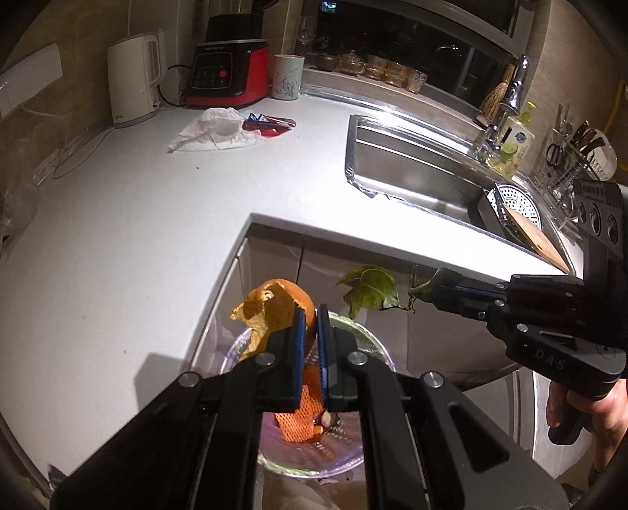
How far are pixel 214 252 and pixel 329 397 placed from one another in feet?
0.687

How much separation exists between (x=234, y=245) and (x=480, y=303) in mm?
232

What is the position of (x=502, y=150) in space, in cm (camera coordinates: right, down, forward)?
(60.4, -32.7, 52.0)

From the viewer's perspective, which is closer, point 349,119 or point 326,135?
point 326,135

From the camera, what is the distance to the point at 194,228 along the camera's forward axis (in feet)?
0.838

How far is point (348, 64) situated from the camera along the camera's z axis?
60.0 centimetres

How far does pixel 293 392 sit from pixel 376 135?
700 millimetres

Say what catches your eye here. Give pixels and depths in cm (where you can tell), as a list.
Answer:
- crumpled white plastic bag [215,132]: 36.8 cm
- white counter [156,219]: 25.6 cm
- steel sink [424,172]: 66.5 cm
- white kettle [134,78]
- purple bag [377,345]: 35.8 cm
- red blender [231,67]: 42.4 cm

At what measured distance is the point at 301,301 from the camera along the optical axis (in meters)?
0.120

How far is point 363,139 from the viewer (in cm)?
63.1

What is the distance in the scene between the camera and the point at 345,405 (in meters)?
0.065

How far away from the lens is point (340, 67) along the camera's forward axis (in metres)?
0.615

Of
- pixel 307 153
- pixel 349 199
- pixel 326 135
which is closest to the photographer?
pixel 349 199

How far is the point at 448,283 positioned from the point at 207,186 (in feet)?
1.007

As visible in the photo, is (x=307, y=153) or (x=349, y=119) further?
(x=349, y=119)

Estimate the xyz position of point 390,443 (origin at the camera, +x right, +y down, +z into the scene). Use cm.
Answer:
(2.0, 4.5, 4.3)

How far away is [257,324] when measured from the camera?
0.130 m

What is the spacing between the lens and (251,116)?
1.389 ft
